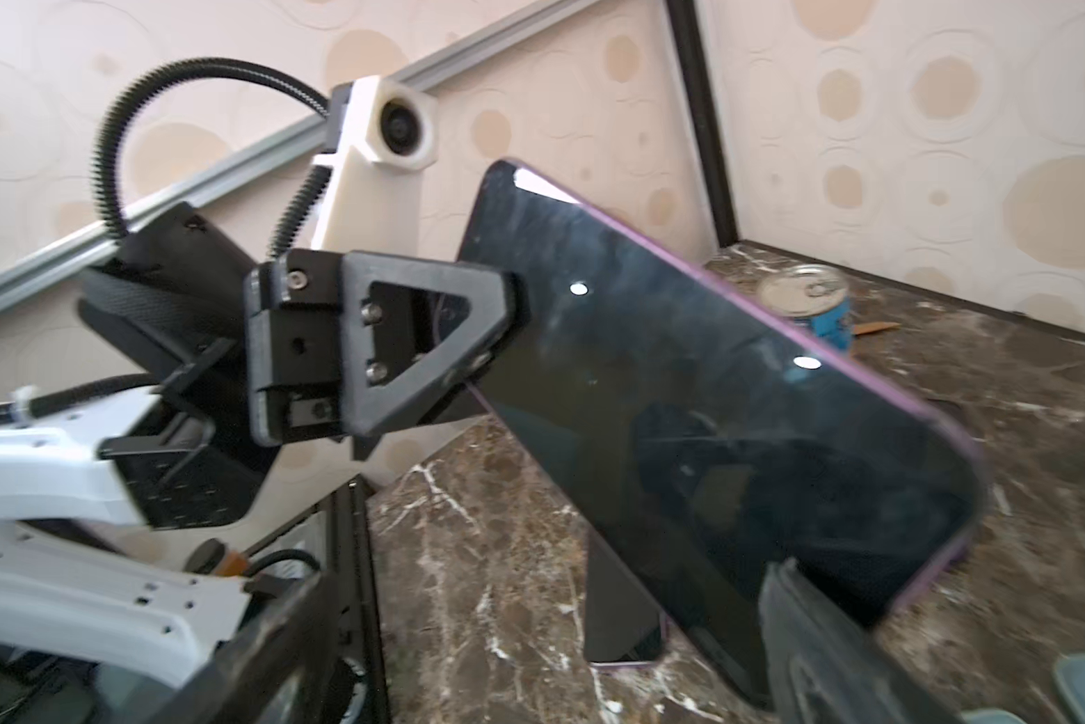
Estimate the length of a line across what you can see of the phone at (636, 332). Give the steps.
Actual size ≈ 14.3 cm
Endpoints: (487, 172), (893, 608)
Size in the image = √((893 - 487)² + (608 - 172)²) = 596 px
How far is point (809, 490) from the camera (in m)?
0.09
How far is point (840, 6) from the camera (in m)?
0.51
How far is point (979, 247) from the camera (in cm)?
51.0
